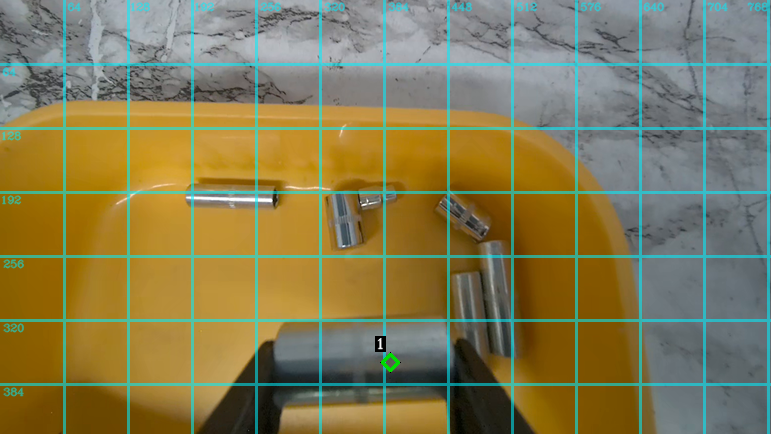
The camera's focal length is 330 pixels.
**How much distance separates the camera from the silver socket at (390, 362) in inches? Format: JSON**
{"result_in": 3.2}

